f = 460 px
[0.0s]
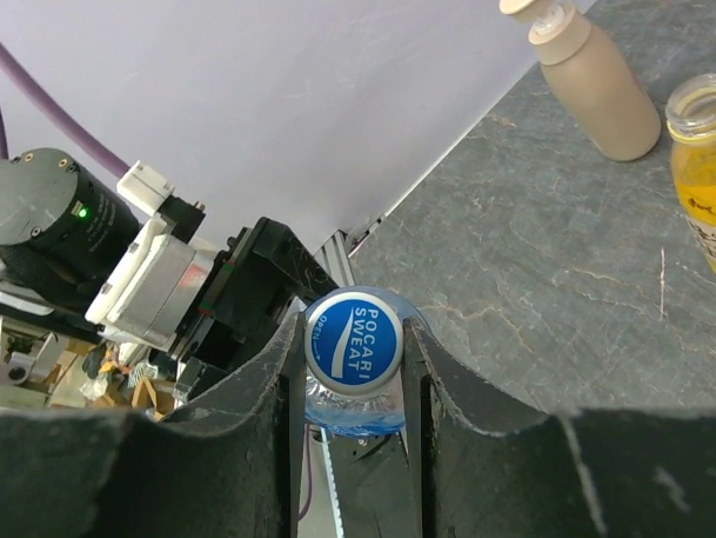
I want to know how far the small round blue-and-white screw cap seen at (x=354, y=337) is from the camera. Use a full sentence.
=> Measured from the camera, the small round blue-and-white screw cap seen at (x=354, y=337) is 13.2 centimetres away.
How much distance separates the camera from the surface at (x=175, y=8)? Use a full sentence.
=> Looking through the camera, the surface at (x=175, y=8) is about 57.8 centimetres away.
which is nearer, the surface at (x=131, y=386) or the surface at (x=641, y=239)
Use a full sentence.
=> Of the surface at (x=641, y=239) and the surface at (x=131, y=386), the one nearer the lens is the surface at (x=641, y=239).
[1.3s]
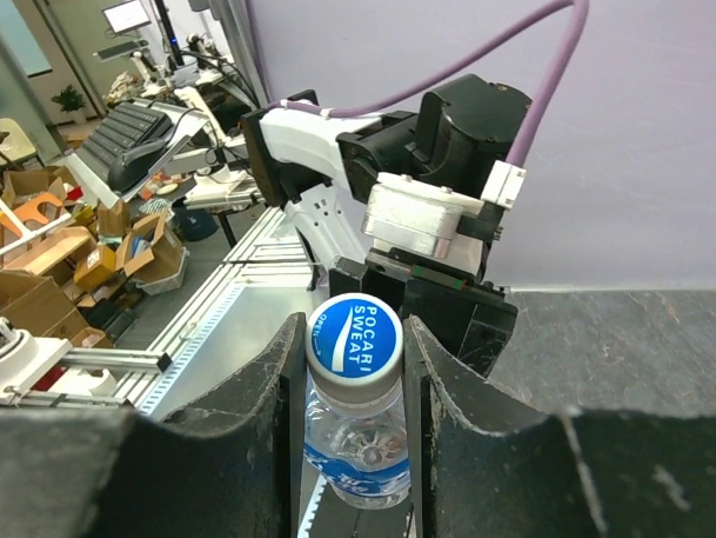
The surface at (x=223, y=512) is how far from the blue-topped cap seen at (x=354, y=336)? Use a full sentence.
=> The segment joining the blue-topped cap seen at (x=354, y=336) and the surface at (x=223, y=512) has a length of 9.8 centimetres.
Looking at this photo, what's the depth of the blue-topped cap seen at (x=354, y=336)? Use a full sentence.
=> Looking through the camera, the blue-topped cap seen at (x=354, y=336) is about 12.8 centimetres away.
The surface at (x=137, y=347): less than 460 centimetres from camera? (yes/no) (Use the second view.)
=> Yes.
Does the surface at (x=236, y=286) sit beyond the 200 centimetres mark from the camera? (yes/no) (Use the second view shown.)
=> No.
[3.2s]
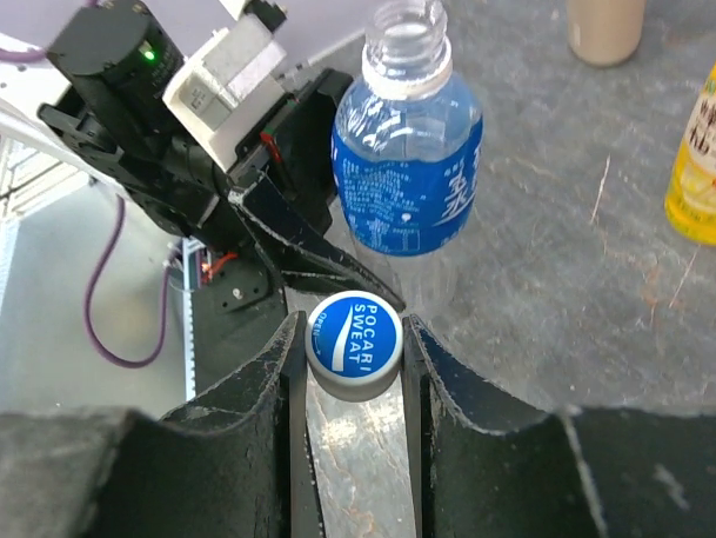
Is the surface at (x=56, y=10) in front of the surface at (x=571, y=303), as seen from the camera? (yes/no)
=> No.
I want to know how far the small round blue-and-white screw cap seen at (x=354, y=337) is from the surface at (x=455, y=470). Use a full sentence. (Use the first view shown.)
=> The direct distance between the small round blue-and-white screw cap seen at (x=354, y=337) and the surface at (x=455, y=470) works out to 6.4 centimetres.
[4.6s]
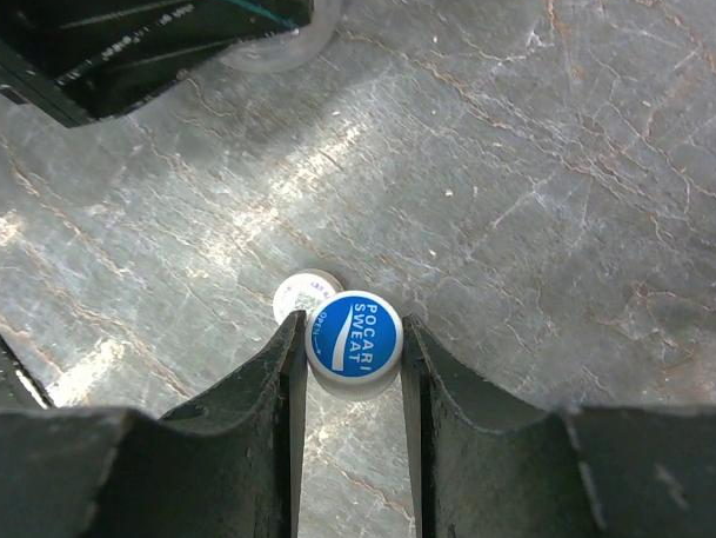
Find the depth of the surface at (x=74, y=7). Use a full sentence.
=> The camera's distance to the surface at (x=74, y=7) comes out to 11.8 centimetres.
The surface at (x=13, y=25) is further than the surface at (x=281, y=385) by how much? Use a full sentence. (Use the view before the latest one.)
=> The distance from the camera to the surface at (x=13, y=25) exceeds that to the surface at (x=281, y=385) by 50.7 centimetres.
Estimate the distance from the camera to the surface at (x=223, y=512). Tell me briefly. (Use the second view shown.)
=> The depth of the surface at (x=223, y=512) is 3.0 centimetres.
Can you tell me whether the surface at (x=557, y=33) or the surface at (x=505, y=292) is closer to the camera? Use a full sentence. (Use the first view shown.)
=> In the comparison between the surface at (x=557, y=33) and the surface at (x=505, y=292), the closer to the camera is the surface at (x=557, y=33).
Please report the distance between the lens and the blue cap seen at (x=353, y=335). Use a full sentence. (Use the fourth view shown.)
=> The estimated depth of the blue cap seen at (x=353, y=335) from the camera is 13.3 centimetres.
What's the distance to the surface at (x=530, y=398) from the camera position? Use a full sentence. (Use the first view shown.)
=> The distance from the camera to the surface at (x=530, y=398) is 43.7 centimetres.
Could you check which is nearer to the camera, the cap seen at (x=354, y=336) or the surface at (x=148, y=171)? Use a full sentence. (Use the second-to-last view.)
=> Depth-wise, of the cap seen at (x=354, y=336) and the surface at (x=148, y=171), the nearer is the cap seen at (x=354, y=336).
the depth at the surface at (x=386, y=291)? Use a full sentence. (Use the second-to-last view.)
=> In camera coordinates, the surface at (x=386, y=291) has a depth of 28.1 centimetres.
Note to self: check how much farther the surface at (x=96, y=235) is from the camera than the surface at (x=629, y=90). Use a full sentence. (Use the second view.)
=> The depth offset of the surface at (x=96, y=235) relative to the surface at (x=629, y=90) is 237.5 centimetres.
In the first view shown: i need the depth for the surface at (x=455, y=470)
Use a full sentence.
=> In camera coordinates, the surface at (x=455, y=470) has a depth of 7.1 centimetres.
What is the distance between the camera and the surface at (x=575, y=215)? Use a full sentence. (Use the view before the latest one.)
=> The camera's distance to the surface at (x=575, y=215) comes out to 39.0 centimetres.
